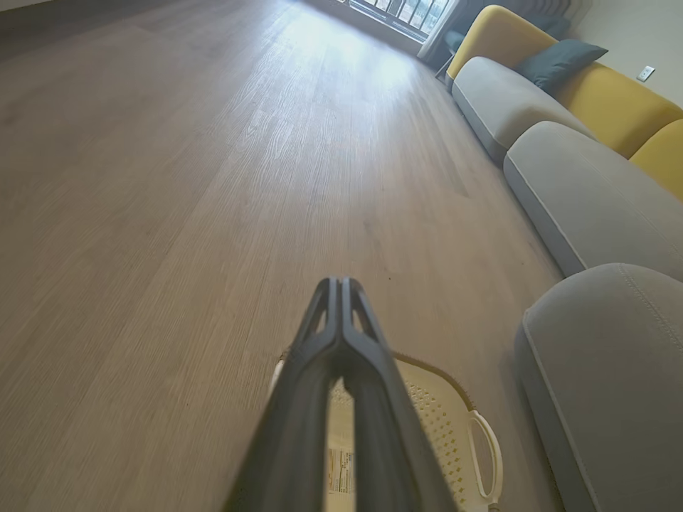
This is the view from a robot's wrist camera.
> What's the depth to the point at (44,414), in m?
0.438
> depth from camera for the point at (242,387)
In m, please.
0.558
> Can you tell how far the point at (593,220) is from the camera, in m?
1.151
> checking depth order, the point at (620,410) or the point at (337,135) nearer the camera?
point at (620,410)
